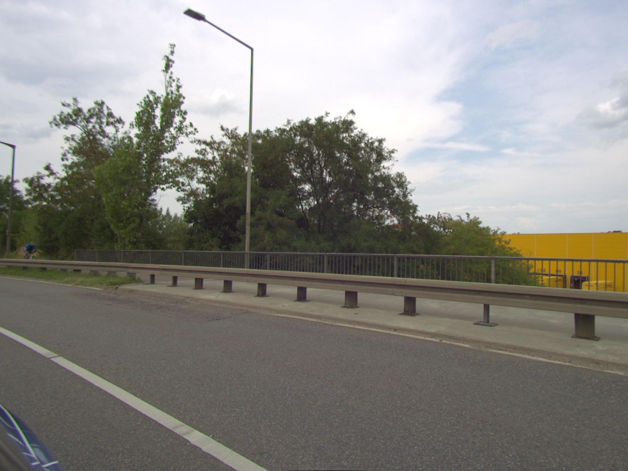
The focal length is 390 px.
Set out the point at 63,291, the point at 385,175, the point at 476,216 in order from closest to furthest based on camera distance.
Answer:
the point at 63,291 < the point at 385,175 < the point at 476,216

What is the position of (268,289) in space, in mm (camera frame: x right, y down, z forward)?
(-1163, 1330, 10081)

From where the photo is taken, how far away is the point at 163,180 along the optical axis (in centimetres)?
1991

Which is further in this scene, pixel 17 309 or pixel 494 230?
pixel 494 230

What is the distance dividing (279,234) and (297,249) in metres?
1.04

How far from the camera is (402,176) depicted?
21052 mm

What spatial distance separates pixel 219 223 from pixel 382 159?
9.28 m

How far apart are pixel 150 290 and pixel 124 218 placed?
34.9ft

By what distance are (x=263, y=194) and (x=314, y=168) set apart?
2622mm

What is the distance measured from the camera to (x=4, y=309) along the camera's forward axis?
333 inches

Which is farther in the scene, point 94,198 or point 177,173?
point 94,198

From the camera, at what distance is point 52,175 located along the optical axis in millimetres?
22597

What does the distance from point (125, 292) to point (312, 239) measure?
6.04m

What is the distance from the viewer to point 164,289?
10.9 meters

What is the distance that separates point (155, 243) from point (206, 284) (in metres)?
17.5

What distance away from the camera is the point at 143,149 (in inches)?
747

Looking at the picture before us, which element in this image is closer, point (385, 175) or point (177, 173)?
point (385, 175)

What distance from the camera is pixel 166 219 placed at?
2389 inches

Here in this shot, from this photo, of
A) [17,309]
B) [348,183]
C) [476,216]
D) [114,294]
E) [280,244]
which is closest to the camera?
[17,309]

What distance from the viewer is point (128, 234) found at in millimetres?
19977

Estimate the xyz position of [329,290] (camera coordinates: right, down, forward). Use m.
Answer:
(0.41, 1.37, 9.99)

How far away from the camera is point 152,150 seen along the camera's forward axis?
65.0ft

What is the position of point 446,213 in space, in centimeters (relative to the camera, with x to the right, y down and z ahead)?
(1246, -201, 3617)
